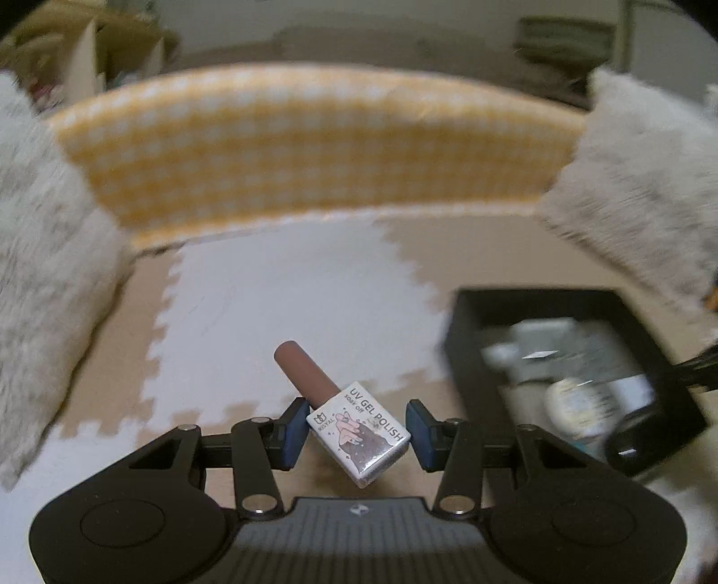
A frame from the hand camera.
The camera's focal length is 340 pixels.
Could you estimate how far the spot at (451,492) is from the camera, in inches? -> 2.6 inches
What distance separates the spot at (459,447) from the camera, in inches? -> 3.4 inches
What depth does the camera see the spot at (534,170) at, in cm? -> 48.0 centimetres
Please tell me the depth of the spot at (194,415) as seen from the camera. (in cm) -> 23.3 centimetres
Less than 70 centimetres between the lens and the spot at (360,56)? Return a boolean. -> false
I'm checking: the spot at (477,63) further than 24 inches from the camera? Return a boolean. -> true
